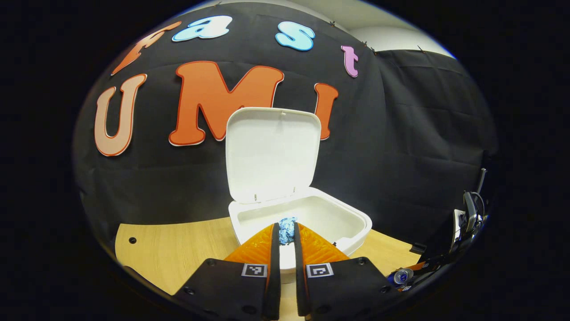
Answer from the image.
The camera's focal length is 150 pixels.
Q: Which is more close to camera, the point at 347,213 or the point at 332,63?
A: the point at 347,213
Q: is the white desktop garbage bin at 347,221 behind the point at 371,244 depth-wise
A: no
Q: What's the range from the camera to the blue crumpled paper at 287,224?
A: 13.8 centimetres
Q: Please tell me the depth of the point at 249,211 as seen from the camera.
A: 26.7 centimetres
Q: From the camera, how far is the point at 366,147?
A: 68.1 centimetres
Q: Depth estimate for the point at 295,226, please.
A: 13.1 centimetres
